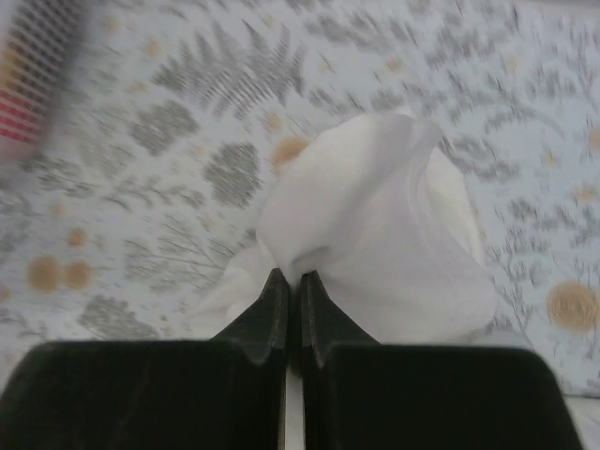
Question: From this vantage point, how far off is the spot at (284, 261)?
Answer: approx. 0.138m

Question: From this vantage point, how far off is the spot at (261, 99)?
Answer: approx. 0.344m

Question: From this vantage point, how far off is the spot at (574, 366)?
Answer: approx. 0.287m

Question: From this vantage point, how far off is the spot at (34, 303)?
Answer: approx. 0.376m

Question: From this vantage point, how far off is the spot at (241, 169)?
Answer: approx. 0.344m

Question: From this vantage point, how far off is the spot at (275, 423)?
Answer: approx. 0.064m

